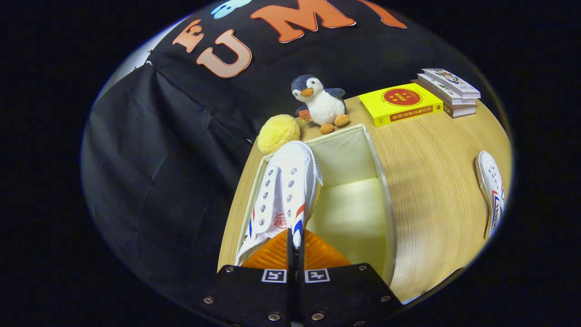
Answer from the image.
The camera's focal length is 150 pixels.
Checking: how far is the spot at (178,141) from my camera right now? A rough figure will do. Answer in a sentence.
The spot at (178,141) sits about 0.67 m away.
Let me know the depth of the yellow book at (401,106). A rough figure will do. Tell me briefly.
0.31 m from the camera.
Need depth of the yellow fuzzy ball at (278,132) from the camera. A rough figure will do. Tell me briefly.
0.45 m, roughly.
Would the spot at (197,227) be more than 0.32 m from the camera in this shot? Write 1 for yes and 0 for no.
1
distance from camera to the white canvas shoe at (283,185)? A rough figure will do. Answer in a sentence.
I'd estimate 0.17 m.
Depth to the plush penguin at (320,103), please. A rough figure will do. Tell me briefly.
Approximately 0.41 m.
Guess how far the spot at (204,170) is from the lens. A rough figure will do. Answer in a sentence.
The depth is 0.82 m.
